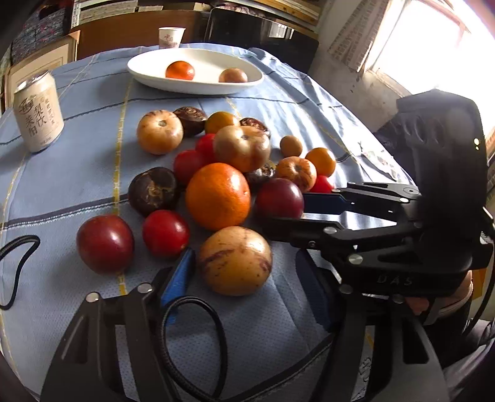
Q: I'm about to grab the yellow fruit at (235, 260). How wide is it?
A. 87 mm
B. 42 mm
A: B.
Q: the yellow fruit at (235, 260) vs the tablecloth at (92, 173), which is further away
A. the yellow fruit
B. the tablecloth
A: B.
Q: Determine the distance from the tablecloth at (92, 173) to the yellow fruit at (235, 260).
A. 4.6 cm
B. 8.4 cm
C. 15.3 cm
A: C.
